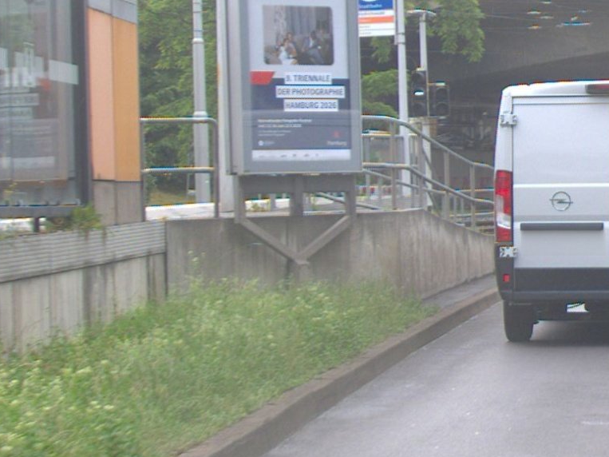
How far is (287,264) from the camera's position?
25.1 meters

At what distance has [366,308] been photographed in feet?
68.9

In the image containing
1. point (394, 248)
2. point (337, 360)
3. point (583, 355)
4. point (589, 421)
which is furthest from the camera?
point (394, 248)

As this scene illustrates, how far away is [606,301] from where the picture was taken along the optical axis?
22.3m

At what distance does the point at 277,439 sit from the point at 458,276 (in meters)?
14.7

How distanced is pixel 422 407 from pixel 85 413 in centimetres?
476

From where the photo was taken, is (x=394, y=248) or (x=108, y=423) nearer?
(x=108, y=423)

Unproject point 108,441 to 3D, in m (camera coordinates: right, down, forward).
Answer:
(-0.87, 0.94, 12.21)

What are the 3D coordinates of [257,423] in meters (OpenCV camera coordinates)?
(-0.25, 1.04, 14.71)

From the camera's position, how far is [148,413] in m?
12.8

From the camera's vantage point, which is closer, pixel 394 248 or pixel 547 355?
pixel 547 355

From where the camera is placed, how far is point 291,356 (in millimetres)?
16999

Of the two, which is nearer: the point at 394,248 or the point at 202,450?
the point at 202,450

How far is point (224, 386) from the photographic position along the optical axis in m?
15.4

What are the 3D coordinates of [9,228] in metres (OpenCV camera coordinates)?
(-1.94, 0.00, 18.09)

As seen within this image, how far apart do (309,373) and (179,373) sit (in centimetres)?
180

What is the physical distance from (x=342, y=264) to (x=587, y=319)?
298 centimetres

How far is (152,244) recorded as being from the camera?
74.9 feet

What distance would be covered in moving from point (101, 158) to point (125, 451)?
31.1 feet

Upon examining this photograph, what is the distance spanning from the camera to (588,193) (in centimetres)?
2229

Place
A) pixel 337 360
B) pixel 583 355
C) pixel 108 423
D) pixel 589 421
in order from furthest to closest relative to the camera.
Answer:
pixel 583 355, pixel 337 360, pixel 589 421, pixel 108 423

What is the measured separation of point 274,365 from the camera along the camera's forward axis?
16794mm

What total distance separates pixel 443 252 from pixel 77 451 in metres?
16.1
